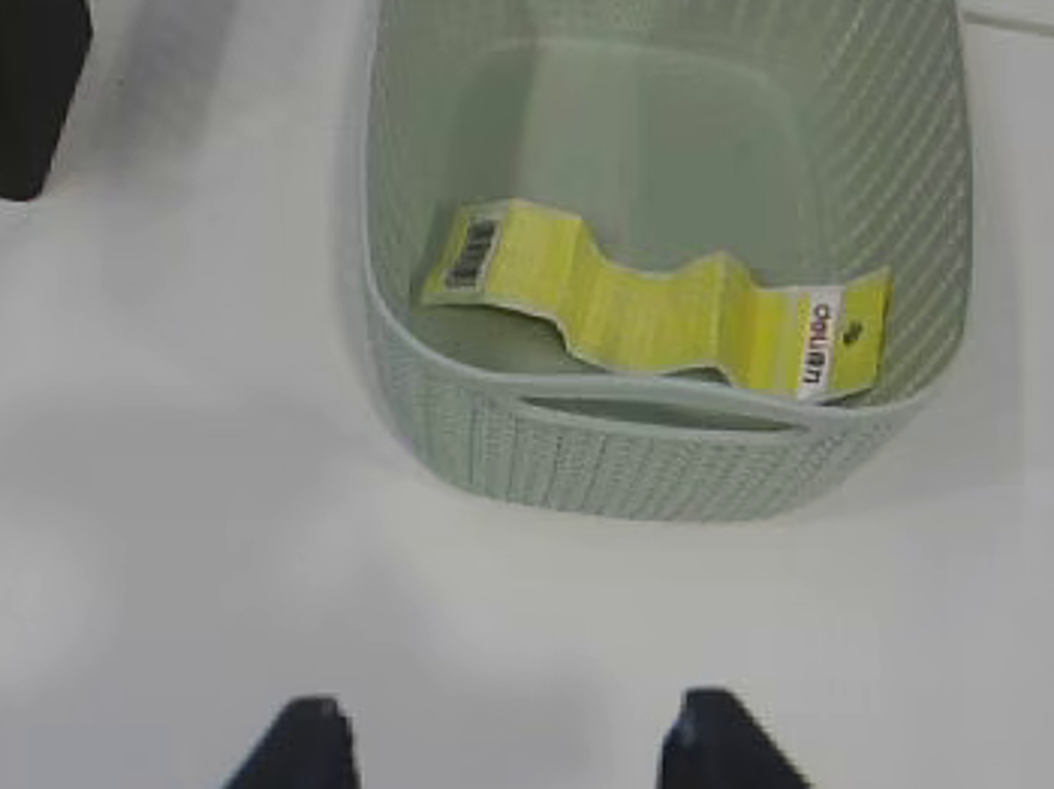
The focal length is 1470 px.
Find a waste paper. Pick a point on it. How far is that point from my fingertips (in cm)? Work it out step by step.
Where the fingertips would meet: at (501, 736), depth: about 12.1 cm
Waste paper: at (657, 305), depth: about 44.8 cm
Forward = object depth - fingertip depth = 44.8 - 12.1 = 32.7 cm
Right of the fingertips: about 4.4 cm
Down from the fingertips: about -6.2 cm
Straight-line distance = sqrt(forward^2 + right^2 + down^2) = sqrt(32.7^2 + 4.4^2 + (-6.2)^2) = 33.6 cm
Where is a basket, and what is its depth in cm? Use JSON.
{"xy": [657, 152], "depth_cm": 48.5}
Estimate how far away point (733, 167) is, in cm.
48.4
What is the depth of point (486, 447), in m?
0.375
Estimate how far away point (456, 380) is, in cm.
33.7
